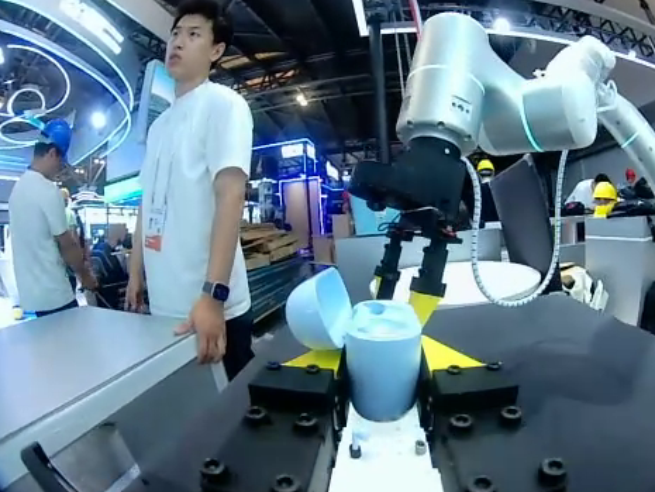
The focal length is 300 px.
- What's the depth to the surface at (x=230, y=148)? (Unit: cm)
- That's 65.0 centimeters.
- What is the distance between the camera and the surface at (x=207, y=394)? (Unit: cm)
- That's 58.8 centimeters.
- Estimate how far from the lens the case @ (x=382, y=360) is. (Unit: cm)
- 9.0 centimeters or so.
- distance from the surface at (x=445, y=357) to the case @ (x=382, y=360)? (Unit: cm)
- roughly 2.3 centimeters
- Can you tell how far the surface at (x=547, y=331) is from the camera? (Unit: cm)
- Roughly 40.0 centimeters from the viewpoint.
- Which has the larger distance to the camera, the surface at (x=445, y=357) or the surface at (x=214, y=214)?
- The surface at (x=214, y=214) is further.
